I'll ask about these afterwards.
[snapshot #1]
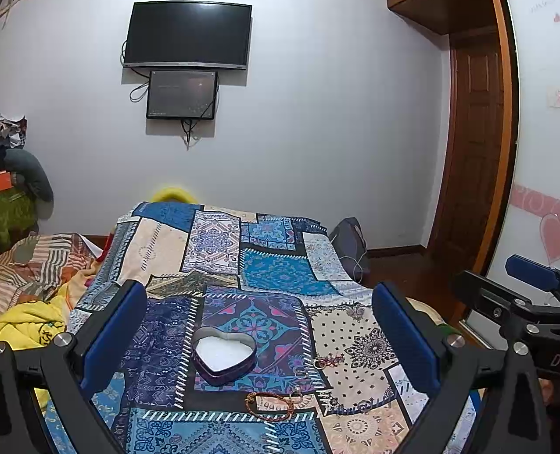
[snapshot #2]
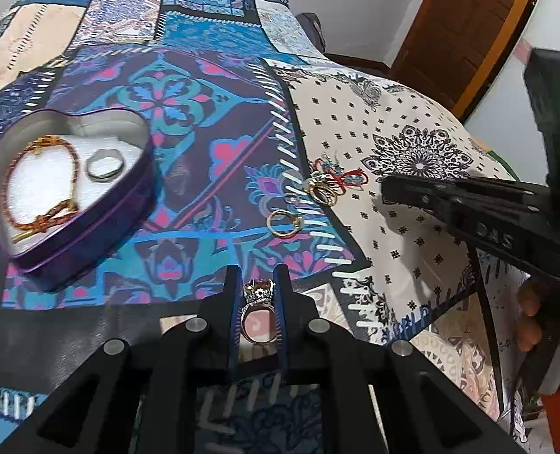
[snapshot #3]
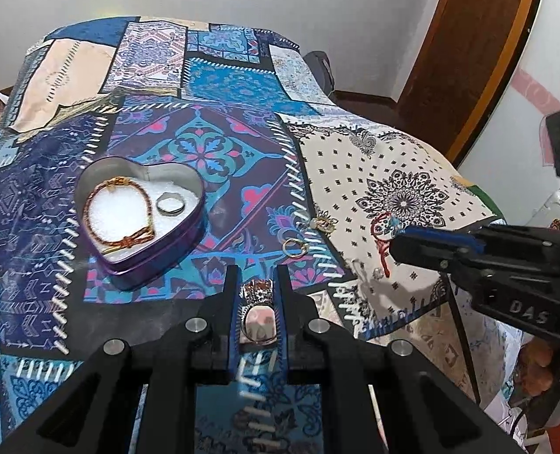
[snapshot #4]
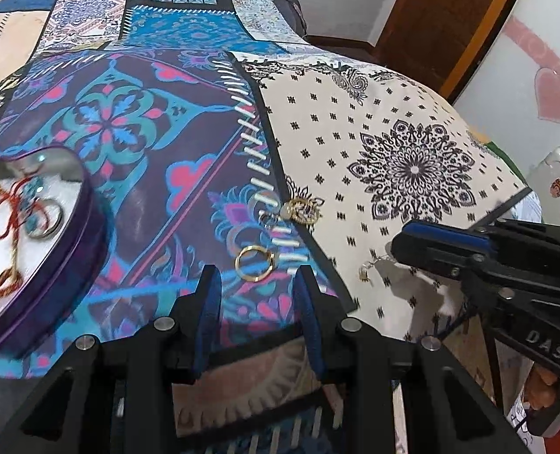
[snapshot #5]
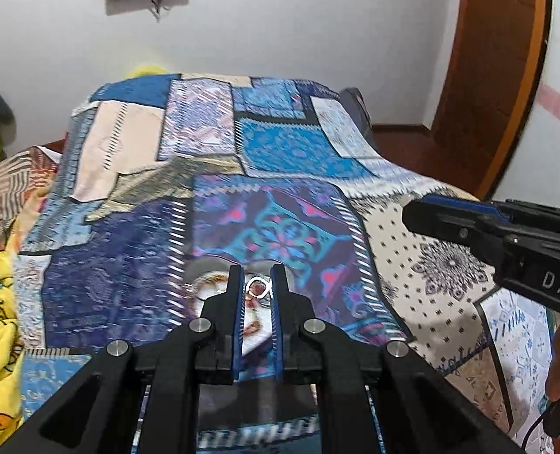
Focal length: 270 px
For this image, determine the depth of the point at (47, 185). 44.4 cm.
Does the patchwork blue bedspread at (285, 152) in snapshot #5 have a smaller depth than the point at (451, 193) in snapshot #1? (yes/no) Yes.
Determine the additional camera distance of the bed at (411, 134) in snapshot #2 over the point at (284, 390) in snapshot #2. 13.0 cm.
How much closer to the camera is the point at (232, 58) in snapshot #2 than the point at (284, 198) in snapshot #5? 11.2 cm.
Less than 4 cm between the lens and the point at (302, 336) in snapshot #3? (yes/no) No.
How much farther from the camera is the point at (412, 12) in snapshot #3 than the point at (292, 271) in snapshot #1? 51.9 cm.
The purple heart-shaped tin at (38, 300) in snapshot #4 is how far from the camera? 6.8 cm.
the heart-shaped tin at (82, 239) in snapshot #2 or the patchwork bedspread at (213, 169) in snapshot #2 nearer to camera The heart-shaped tin.
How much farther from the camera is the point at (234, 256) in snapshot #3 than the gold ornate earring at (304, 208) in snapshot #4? 3.5 cm.
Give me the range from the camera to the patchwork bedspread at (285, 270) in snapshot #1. 82.5 cm.
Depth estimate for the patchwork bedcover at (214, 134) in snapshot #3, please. 25.4 cm.
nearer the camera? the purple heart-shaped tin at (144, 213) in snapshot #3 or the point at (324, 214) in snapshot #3 The purple heart-shaped tin at (144, 213) in snapshot #3.
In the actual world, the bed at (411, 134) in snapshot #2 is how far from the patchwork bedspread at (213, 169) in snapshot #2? 19.5 cm.
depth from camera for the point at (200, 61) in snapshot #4 18.2 cm.
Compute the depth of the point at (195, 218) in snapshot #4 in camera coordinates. 13.7 cm.
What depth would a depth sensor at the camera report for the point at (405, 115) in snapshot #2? 24.9 cm.
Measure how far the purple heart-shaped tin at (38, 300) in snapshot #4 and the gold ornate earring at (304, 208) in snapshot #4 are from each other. 14.9 cm.
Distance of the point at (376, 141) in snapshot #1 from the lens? 181.5 cm.
